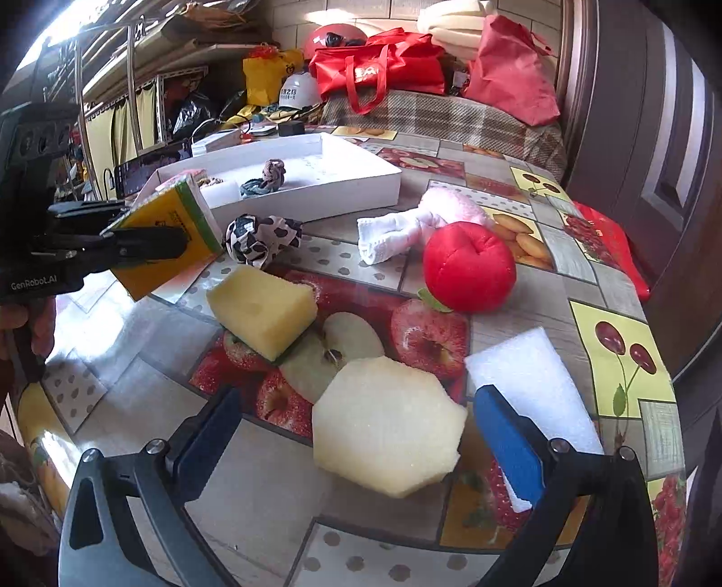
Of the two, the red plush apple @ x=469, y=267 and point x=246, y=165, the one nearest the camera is the red plush apple @ x=469, y=267.
